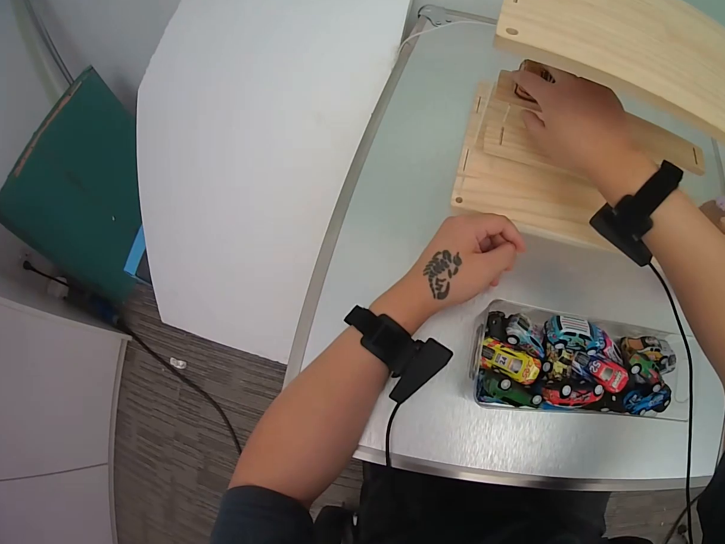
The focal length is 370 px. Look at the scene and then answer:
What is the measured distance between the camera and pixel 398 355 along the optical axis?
1.075 ft

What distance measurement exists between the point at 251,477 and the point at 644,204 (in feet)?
1.333

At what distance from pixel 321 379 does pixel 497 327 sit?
0.572 feet

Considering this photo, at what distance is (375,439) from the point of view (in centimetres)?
34.7

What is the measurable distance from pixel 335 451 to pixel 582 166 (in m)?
0.334

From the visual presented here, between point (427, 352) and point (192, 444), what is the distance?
3.352ft

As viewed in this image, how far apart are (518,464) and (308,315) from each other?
276 mm

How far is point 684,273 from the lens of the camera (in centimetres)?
20.7

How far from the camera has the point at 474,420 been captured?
343 mm

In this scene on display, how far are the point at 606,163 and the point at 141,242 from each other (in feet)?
3.668

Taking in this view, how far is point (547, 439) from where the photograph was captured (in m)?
0.327

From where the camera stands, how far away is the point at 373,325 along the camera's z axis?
319 millimetres

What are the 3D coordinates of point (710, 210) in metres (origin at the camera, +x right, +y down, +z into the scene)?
(0.445, -0.088, 0.312)

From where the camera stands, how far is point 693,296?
205 millimetres

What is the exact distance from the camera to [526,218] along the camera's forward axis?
0.384 metres

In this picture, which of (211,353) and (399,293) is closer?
(399,293)

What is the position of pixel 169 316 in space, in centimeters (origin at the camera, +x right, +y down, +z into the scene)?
(-63.9, 13.3, 106.6)

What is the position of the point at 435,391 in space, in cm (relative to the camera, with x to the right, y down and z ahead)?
(7.2, 12.4, 36.0)

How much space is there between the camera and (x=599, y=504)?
1.370 feet
